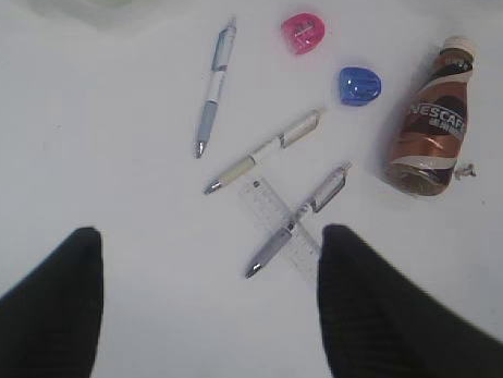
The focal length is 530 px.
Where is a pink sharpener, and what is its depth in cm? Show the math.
Location: (304, 29)
Opposite edges: (287, 42), (322, 21)
Size in pixels = √((322 − 287)² + (42 − 21)²) = 41 px
Real size ≈ 4.0 cm
Distance = focal length × real size / size in pixels = 530 × 4.0 / 41 = 51.7 cm
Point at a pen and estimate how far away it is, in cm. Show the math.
Location: (306, 124)
Opposite edges: (206, 193), (320, 115)
Size in pixels = √((320 − 206)² + (193 − 115)²) = 138 px
Real size ≈ 13.6 cm
Distance = focal length × real size / size in pixels = 530 × 13.6 / 138 = 52.2 cm
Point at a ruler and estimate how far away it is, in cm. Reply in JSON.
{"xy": [270, 211], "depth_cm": 49.3}
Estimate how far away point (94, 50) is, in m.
0.510
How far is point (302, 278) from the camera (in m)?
0.482
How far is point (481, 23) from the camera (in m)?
0.590
